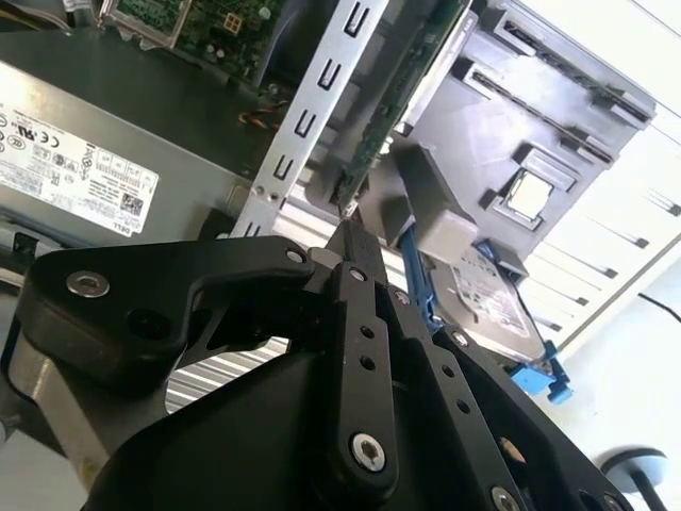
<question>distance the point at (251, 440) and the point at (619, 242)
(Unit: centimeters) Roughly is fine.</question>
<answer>44cm</answer>
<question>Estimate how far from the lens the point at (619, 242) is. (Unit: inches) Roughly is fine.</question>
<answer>16in</answer>
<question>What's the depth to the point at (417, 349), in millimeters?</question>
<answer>96mm</answer>
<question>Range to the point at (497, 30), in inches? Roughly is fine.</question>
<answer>11in</answer>
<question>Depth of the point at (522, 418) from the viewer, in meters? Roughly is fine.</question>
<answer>0.09m</answer>
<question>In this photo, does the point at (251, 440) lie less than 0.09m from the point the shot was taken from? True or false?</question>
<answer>True</answer>
